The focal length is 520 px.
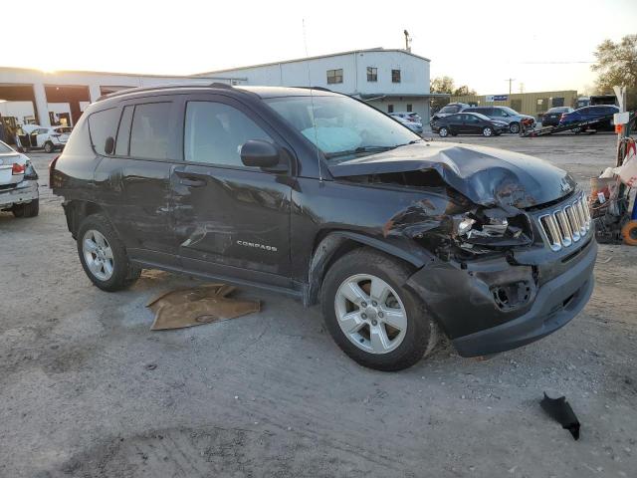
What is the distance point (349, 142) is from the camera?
12.7 feet

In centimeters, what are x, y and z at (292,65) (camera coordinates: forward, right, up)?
(4550, -232, 1526)

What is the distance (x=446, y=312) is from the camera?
9.74 feet

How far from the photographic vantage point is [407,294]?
310cm

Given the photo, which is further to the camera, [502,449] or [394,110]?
[394,110]

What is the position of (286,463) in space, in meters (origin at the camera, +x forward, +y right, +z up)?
(2.62, -0.16, -1.13)

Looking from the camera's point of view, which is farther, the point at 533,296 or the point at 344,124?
the point at 344,124

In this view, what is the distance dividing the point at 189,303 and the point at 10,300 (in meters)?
1.93

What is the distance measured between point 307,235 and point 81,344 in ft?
6.85

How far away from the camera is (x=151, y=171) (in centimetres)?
429

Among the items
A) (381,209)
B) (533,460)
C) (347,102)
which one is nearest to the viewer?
(533,460)

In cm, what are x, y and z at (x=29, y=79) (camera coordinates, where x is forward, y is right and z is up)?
(3559, -1987, 1098)

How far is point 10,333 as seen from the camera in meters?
4.34

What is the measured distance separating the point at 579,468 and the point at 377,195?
1.75 metres

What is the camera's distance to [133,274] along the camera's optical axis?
5.07 metres

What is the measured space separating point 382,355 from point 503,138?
23.6 meters

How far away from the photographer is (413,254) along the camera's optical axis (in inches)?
119

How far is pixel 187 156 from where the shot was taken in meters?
4.11

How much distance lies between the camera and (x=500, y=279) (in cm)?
287

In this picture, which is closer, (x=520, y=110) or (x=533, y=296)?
(x=533, y=296)

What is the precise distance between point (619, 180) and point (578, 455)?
4.54m

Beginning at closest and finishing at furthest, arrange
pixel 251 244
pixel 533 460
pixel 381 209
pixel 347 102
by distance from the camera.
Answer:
pixel 533 460 < pixel 381 209 < pixel 251 244 < pixel 347 102

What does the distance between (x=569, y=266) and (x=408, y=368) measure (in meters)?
1.19
